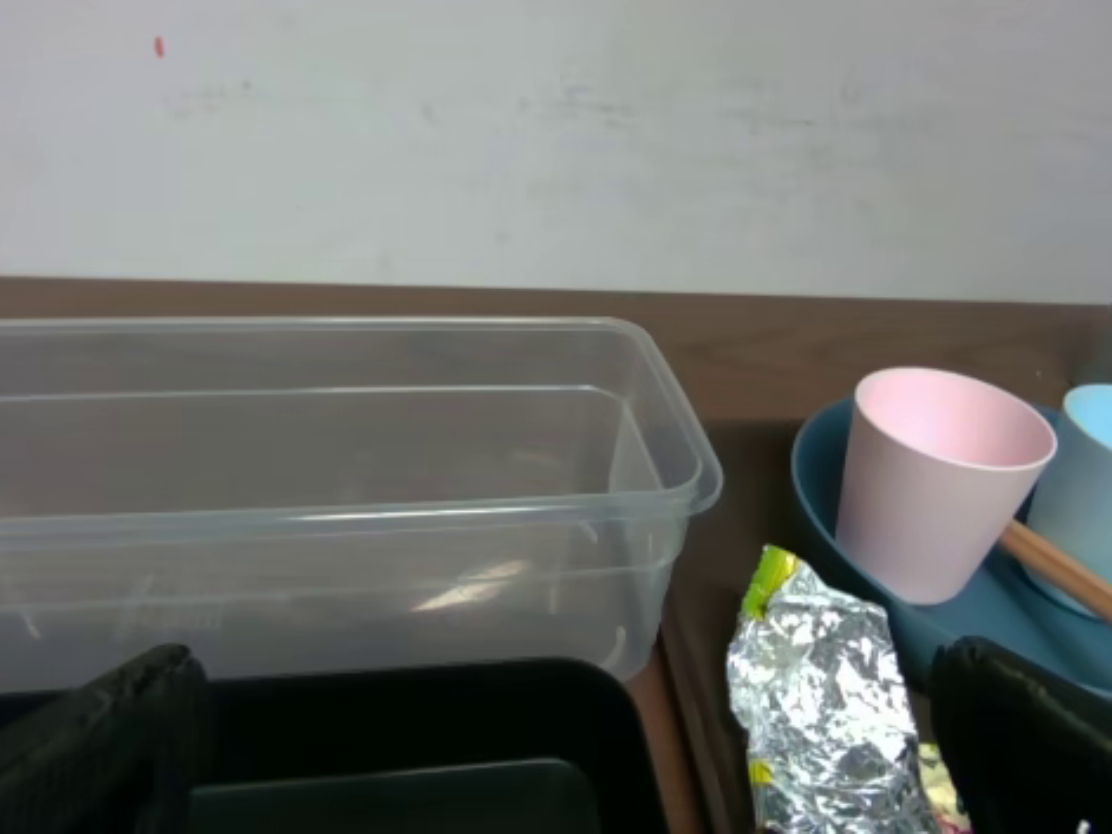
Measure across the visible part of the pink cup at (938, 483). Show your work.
Real span ~ 6.7 cm
Edge pixels: (853, 428), (1003, 526)
Span in pixels = sqrt((1003 - 853)**2 + (526 - 428)**2) = 179 px
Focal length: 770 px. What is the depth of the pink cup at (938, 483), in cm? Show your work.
Distance = focal length * real span / span in pixels = 770 * 6.7 / 179 = 28.8 cm
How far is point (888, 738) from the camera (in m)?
0.26
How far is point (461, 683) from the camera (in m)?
0.24
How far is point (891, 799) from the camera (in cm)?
24.6
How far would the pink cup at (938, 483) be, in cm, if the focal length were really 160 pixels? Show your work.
Distance = focal length * real span / span in pixels = 160 * 6.7 / 179 = 6.0 cm
